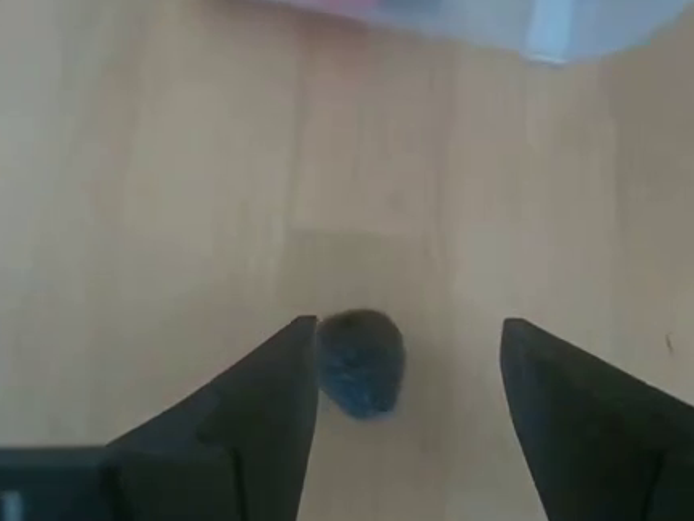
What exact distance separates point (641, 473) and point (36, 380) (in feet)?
0.494

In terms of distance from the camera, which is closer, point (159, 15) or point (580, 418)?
point (580, 418)

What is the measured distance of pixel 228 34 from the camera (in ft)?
0.552

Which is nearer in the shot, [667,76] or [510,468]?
[510,468]

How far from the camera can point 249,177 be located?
0.520ft

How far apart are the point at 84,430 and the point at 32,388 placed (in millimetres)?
19

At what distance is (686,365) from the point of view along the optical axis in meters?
0.144

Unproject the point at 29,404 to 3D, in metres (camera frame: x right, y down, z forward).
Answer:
(-0.088, 0.040, 0.146)

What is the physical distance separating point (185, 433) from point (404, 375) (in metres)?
0.092

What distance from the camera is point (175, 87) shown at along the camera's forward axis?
165mm

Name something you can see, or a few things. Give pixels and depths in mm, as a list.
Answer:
- dark berry [360,361]: 134 mm

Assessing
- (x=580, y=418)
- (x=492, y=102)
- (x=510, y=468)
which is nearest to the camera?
(x=580, y=418)

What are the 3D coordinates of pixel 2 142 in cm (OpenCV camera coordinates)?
(-10.5, -3.6, 16.2)

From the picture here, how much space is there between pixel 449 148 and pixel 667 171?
6.8 cm

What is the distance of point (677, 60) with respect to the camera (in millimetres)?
163

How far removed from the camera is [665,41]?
0.541ft

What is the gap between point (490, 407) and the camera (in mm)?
143

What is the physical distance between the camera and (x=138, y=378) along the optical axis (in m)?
0.147
